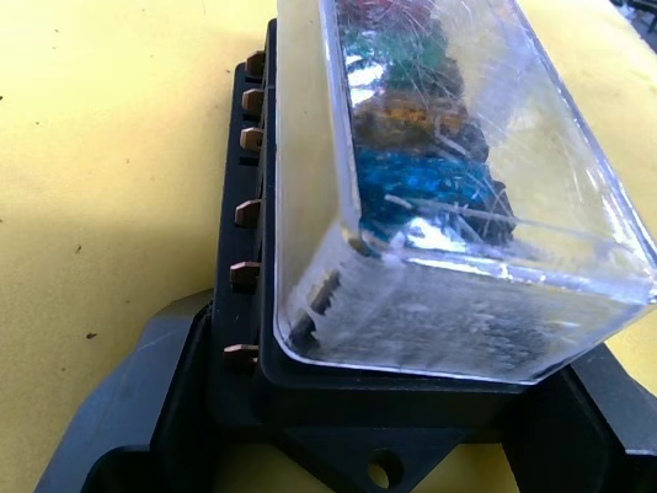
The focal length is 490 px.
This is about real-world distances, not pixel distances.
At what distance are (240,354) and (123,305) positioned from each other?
1.46 inches

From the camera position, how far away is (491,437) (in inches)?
3.13

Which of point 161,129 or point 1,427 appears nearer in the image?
point 1,427

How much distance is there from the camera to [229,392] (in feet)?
0.23

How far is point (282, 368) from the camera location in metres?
0.06

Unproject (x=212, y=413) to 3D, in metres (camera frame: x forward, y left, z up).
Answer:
(0.069, 0.017, -0.024)

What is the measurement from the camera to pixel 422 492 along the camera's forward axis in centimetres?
8.1

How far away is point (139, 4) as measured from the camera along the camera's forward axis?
16.5 cm

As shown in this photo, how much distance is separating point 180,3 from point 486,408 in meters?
0.17

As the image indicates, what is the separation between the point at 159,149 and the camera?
0.12 m

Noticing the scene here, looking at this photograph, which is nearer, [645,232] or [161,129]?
[645,232]

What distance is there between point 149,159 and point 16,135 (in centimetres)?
3.2

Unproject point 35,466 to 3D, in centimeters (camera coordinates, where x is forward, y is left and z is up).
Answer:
(7.3, 4.6, -3.5)

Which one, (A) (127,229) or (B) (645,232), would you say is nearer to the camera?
(B) (645,232)

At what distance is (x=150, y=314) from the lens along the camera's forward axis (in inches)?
3.69

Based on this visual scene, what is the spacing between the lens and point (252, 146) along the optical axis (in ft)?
0.32

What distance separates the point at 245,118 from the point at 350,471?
0.07m

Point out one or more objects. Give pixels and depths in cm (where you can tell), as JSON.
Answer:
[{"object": "black plastic block", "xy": [272, 378], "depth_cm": 6.2}, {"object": "clear cover", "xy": [468, 216]}]
